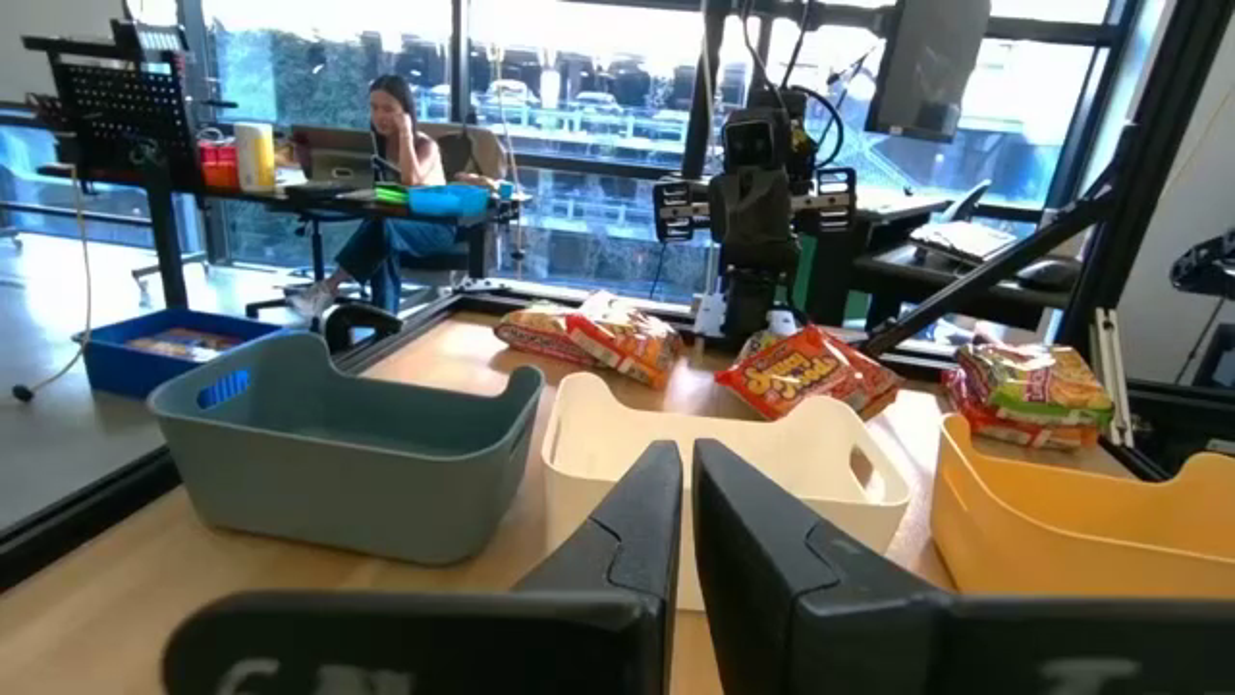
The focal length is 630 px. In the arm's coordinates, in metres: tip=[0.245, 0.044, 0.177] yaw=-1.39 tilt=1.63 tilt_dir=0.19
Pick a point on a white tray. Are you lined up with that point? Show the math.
White tray: pixel (799, 446)
Spot straight below the gripper: below the picture
Gap right in the picture ≈ 0.126 m
Gap up in the picture ≈ 0.301 m
Picture right, in the arm's axes = (cos(yaw), sin(yaw)) = (cos(-1.39), sin(-1.39)) = (0.180, -0.984)
Picture up, in the arm's axes = (-sin(yaw), cos(yaw)) = (0.984, 0.180)
Move = gap right × picture right + gap up × picture up = 0.126 × (0.180, -0.984) + 0.301 × (0.984, 0.180) = (0.319, -0.070) m
Goal = tip + move = (0.245, 0.044) + (0.319, -0.070) = (0.564, -0.026) m
Distance to move = √(0.319² + (-0.070)²) = 0.327 m
Lined up (within 0.02 m)? 0.327 ≥ 0.02, so no
